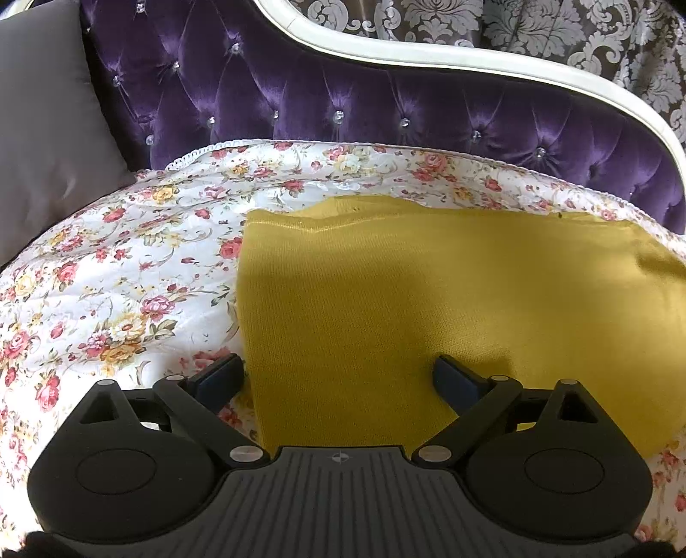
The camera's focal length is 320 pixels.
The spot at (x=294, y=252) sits 0.18 m from the camera.
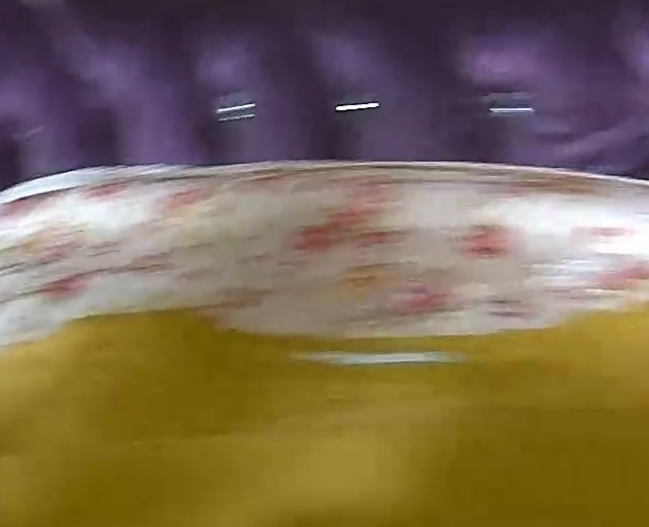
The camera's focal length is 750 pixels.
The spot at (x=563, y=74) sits 0.37 m from the camera.
